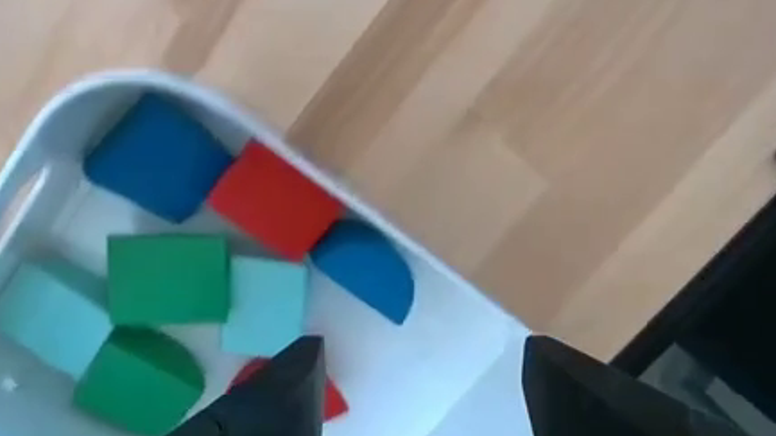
distance from camera to the blue block at (158, 160):
18.0 centimetres
width of the green block at (171, 266):
4.0 centimetres
